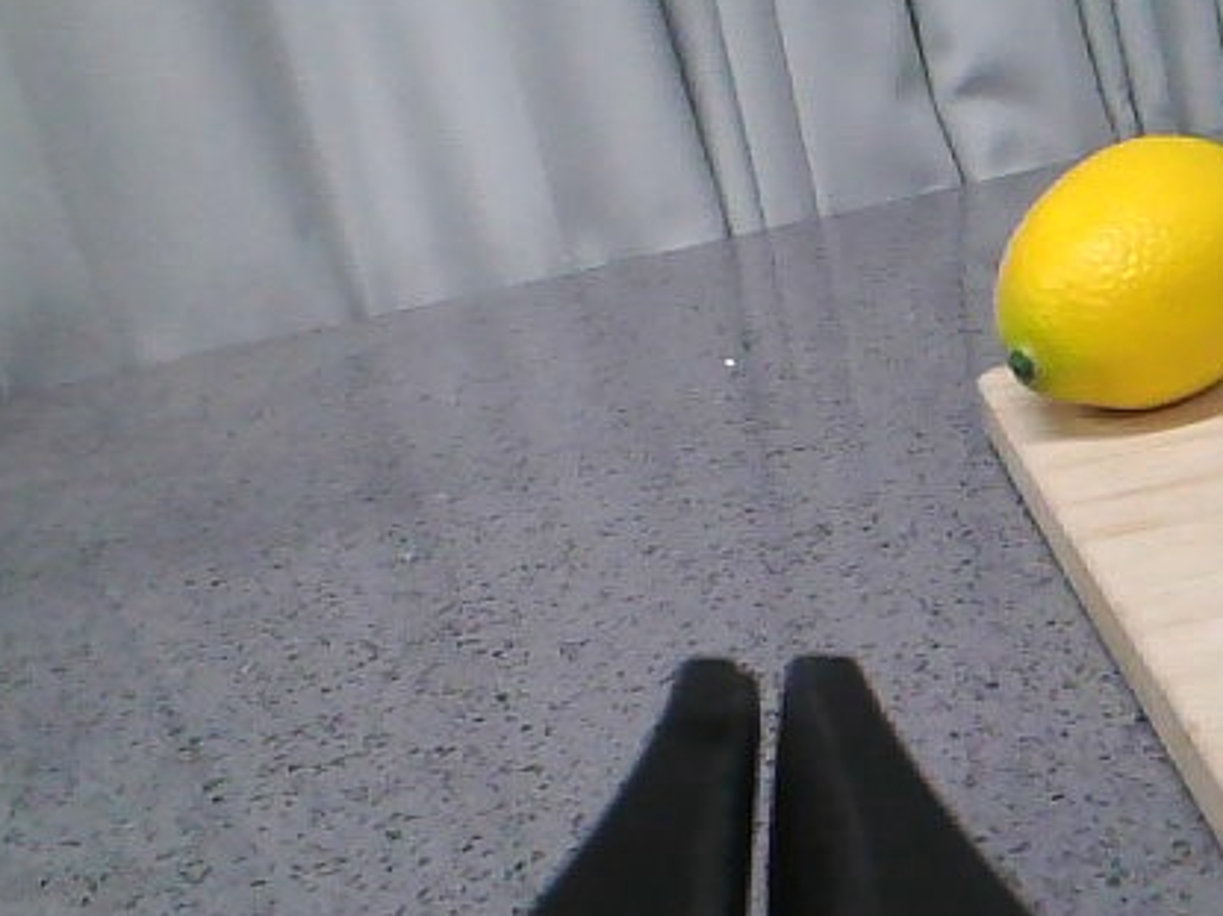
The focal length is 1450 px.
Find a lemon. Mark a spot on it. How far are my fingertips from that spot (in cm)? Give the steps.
Where the fingertips would meet: at (766, 759), depth ~ 11.6 cm
Lemon: at (1144, 272), depth ~ 35.3 cm
Ahead = object depth - fingertip depth = 35.3 - 11.6 = 23.7 cm
Right of the fingertips ~ 9.1 cm
Down from the fingertips ~ -5.1 cm
Straight-line distance = sqrt(ahead**2 + right**2 + down**2) = sqrt(23.7**2 + 9.1**2 + (-5.1)**2) = 25.9 cm
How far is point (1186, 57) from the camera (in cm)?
74.7
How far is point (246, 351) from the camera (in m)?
0.722
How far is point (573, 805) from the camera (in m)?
0.305
